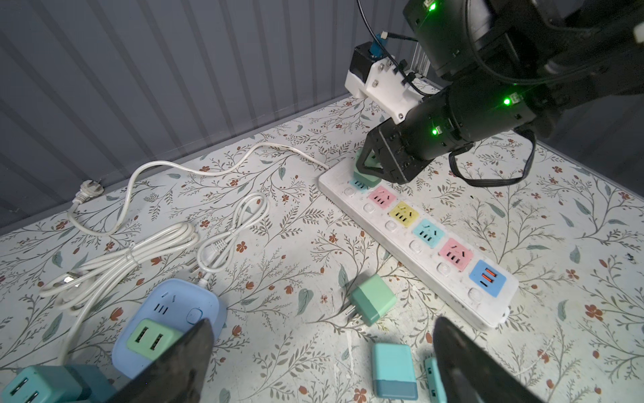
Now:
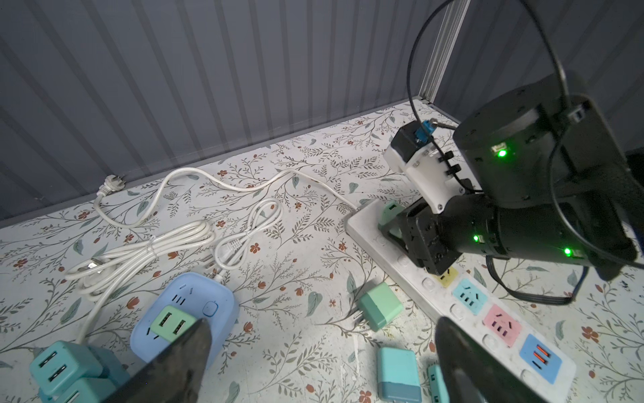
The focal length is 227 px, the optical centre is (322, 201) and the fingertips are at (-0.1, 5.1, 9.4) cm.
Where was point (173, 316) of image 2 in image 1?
[150, 330]
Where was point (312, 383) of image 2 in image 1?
[305, 385]
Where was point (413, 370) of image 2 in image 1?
[409, 365]
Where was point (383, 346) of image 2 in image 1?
[377, 341]
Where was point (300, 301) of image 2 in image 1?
[290, 299]
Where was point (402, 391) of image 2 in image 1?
[397, 388]
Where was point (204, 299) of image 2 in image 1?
[188, 306]
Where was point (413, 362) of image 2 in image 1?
[409, 356]
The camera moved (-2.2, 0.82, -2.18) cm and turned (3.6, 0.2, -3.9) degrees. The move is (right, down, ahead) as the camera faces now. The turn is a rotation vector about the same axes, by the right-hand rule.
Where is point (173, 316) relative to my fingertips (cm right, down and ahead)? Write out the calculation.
Same point in image 1: (150, 330)
Lens distortion: small
Without the rotation = (150, 330) rotated by (-3.6, -0.2, 3.9) degrees = (133, 337)
Shift in x = 133 - 173 = -40 px
Pixels from centre = 133 - 322 = -189 px
Depth = (focal length × move right - pixels from centre × move ahead) / shift = (227 × (-2.2) - (-189) × (-2.18)) / (-40) = (-499.4 - 412.02) / (-40) = -911.42 / (-40) = 22.8 cm
Right of the camera ≈ -15.1 cm
Down from the camera ≈ 10.8 cm
Offset = (right, down, depth) - fingertips = (-15.1, 10.8, 22.8) - (-0.1, 5.1, 9.4) = (-15.0, 5.7, 13.4) cm
If I closed now, would that point be between the fingertips? no
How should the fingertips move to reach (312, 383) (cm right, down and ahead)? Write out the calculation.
Same point in image 1: (305, 385)
Lens distortion: small
Without the rotation = (305, 385) rotated by (-3.6, -0.2, 3.9) degrees = (290, 408)
Shift in y = 408 - 383 = 25 px
Pixels from centre = 408 - 201 = 207 px
Depth = (focal length × move down - pixels from centre × move ahead) / shift = (227 × 0.82 - 207 × (-2.18)) / 25 = (186.14 - (-451.26)) / 25 = 637.4 / 25 = 25.5 cm
Right of the camera ≈ -1.1 cm
Down from the camera ≈ 19.2 cm
Offset = (right, down, depth) - fingertips = (-1.1, 19.2, 25.5) - (-0.1, 5.1, 9.4) = (-1.0, 14.1, 16.1) cm
If I closed now, would that point be between the fingertips? no
